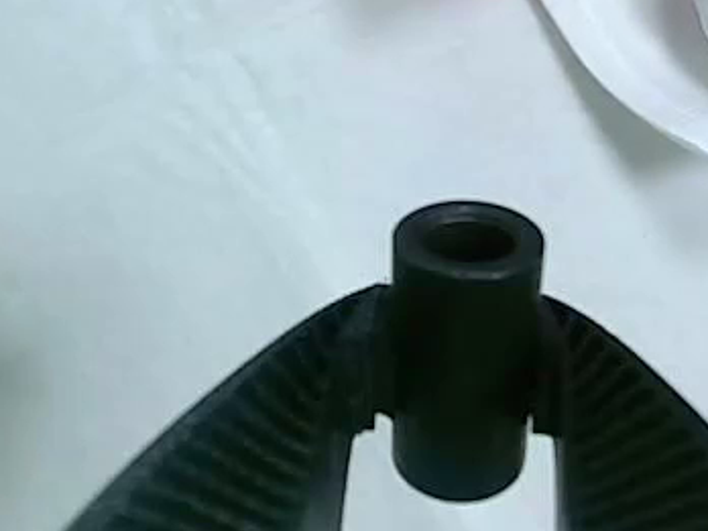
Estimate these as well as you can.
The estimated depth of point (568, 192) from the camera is 29.5 centimeters.
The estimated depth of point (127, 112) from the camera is 30.7 centimeters.
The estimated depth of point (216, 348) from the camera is 30.4 centimeters.
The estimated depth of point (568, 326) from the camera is 12.8 centimeters.
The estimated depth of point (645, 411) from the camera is 10.7 centimeters.
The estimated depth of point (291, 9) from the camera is 30.3 centimeters.
